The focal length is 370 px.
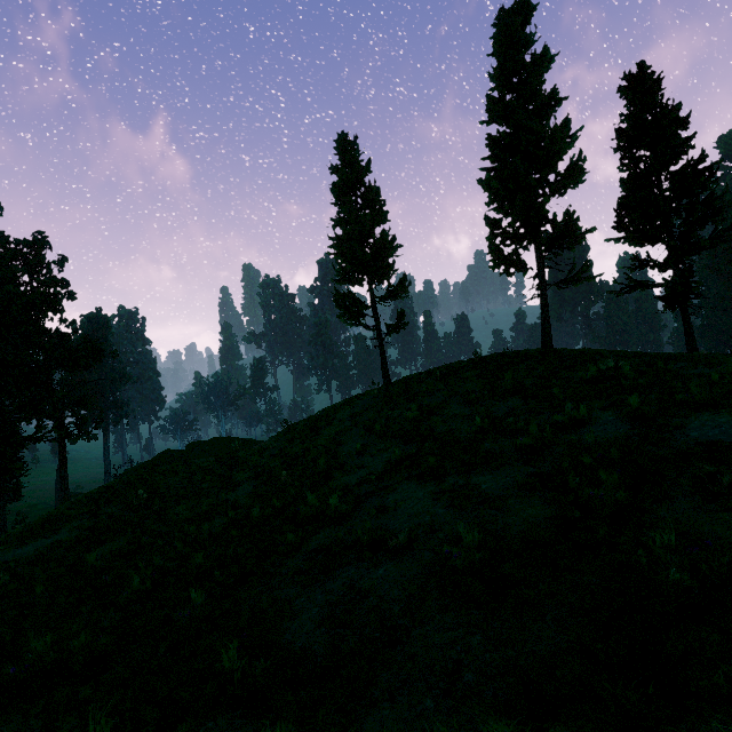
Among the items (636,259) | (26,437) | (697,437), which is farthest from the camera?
(26,437)

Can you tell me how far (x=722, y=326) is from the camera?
251ft

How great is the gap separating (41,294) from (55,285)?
7.39 ft

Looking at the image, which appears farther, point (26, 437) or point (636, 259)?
point (26, 437)

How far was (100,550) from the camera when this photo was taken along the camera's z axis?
11.0 metres

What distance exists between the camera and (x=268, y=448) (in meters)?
19.9

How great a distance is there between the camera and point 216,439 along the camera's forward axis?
82.4 ft

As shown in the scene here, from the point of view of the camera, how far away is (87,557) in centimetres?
1013

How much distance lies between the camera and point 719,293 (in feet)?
259

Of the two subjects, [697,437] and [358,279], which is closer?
[697,437]

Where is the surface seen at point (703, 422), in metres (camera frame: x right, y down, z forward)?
(5.70, 0.96, 6.18)

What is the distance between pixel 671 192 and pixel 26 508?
9130 cm

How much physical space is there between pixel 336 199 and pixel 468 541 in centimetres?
2283

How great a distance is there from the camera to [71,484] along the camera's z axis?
7706 centimetres

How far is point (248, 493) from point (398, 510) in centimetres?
1048

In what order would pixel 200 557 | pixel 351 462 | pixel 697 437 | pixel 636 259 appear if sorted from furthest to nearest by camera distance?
pixel 636 259, pixel 351 462, pixel 200 557, pixel 697 437

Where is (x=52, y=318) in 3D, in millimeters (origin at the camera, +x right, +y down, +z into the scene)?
(-31712, -4794, 36969)

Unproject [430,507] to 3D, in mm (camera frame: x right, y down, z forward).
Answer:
(1087, 2376, 6156)

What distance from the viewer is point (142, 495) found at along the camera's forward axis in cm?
1480

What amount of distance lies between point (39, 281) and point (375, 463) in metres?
40.5

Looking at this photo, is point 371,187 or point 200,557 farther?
point 371,187

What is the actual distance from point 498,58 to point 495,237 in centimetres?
814

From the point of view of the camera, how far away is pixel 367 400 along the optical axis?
1827cm
